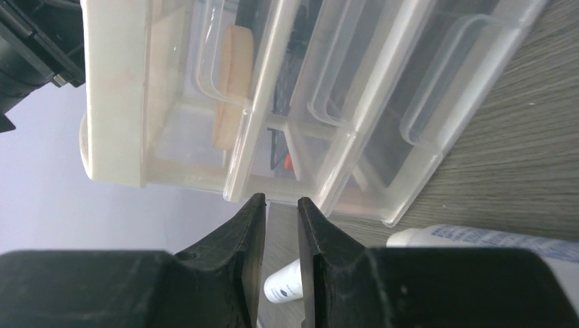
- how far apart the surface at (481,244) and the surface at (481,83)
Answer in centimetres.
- 11 cm
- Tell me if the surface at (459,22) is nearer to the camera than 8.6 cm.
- No
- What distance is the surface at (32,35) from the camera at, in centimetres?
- 25 cm
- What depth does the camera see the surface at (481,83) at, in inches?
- 7 in
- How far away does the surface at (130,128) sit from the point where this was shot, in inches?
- 6 in
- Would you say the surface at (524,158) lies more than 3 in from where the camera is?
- Yes
